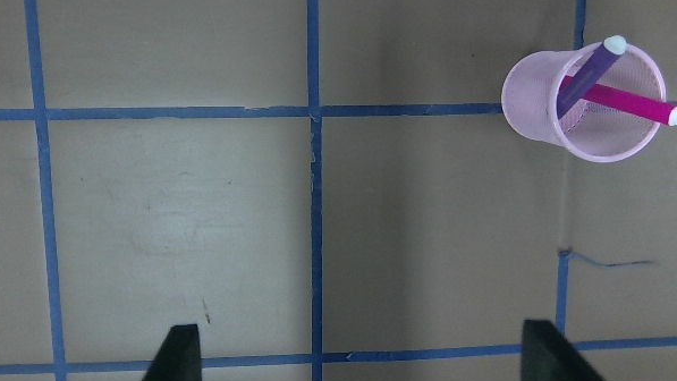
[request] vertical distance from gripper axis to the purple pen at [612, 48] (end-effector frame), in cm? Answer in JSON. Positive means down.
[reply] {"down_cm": -10.0}
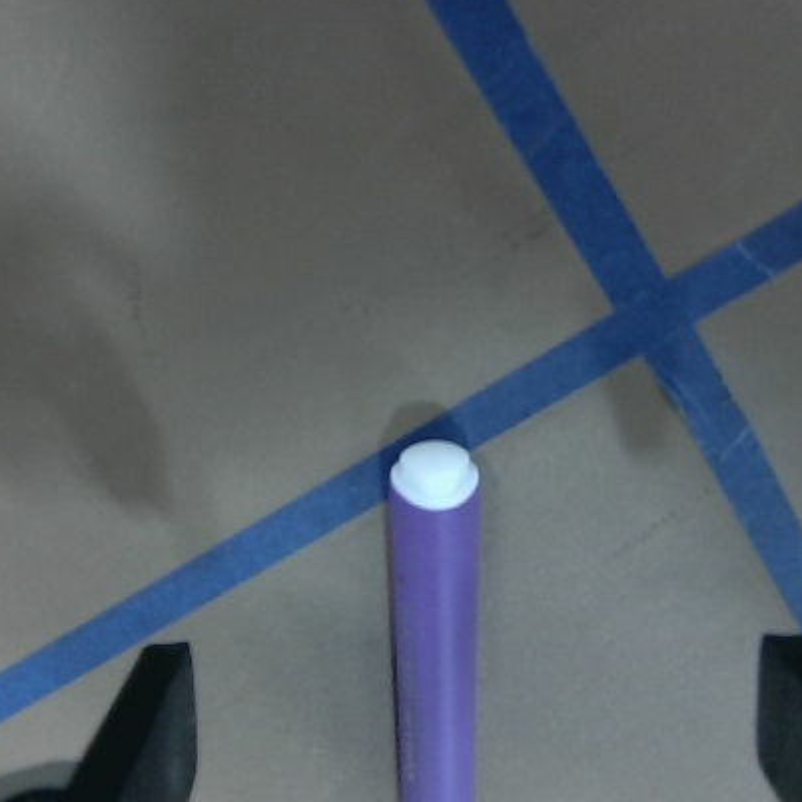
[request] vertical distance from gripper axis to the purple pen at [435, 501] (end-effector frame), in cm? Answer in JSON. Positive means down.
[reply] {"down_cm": -2.8}
